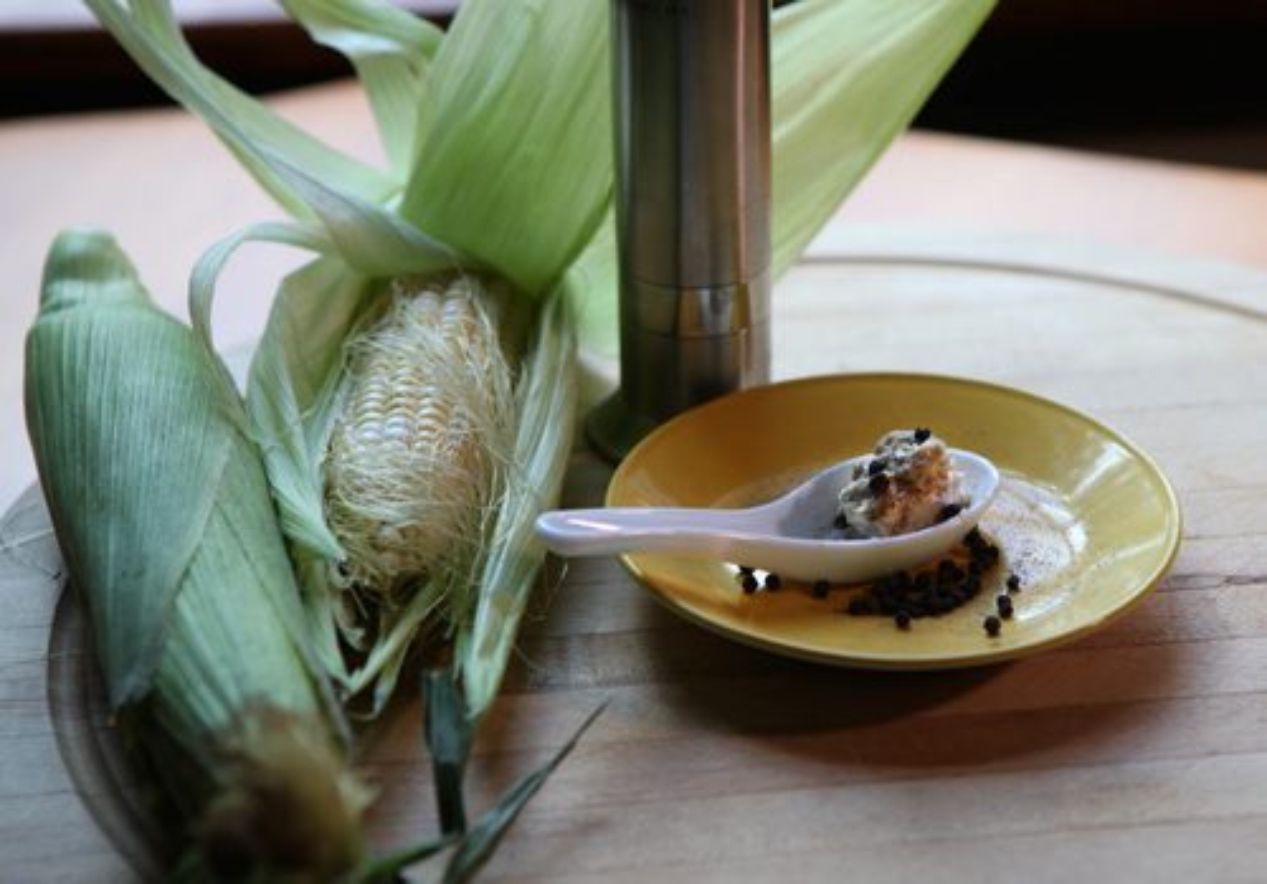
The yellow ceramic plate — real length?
About 7 inches

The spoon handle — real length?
About 2 inches

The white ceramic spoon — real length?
About 5 inches

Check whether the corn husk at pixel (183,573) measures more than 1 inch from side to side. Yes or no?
Yes

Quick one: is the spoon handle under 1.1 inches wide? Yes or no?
Yes

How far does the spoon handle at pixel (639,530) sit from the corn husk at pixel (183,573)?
About 5 inches

